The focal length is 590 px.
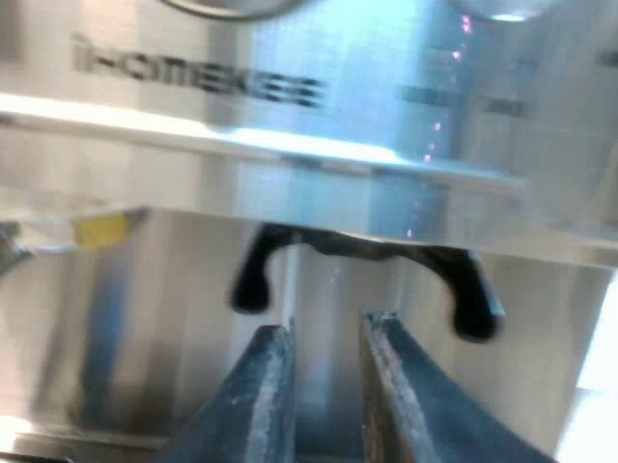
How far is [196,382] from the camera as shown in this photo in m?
0.268

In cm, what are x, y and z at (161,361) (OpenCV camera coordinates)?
(-6.9, 5.3, 26.3)

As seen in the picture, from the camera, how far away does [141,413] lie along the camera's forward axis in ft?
0.886

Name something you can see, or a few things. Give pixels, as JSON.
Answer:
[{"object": "espresso machine", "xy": [406, 86]}, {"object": "small yellow label", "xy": [101, 230]}]

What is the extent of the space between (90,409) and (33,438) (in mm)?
27

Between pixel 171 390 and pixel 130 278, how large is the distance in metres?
0.057

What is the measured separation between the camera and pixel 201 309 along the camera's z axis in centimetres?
25.7

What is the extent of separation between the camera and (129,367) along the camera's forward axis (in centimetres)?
26.2

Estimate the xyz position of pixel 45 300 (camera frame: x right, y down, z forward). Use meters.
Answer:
(-0.113, 0.024, 0.248)

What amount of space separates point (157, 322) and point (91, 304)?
0.093 feet

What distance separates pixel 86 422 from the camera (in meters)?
0.268

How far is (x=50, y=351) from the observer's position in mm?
256

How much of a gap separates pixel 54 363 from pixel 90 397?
2.2cm

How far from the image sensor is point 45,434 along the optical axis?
26.5 centimetres

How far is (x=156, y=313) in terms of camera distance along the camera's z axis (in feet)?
0.837
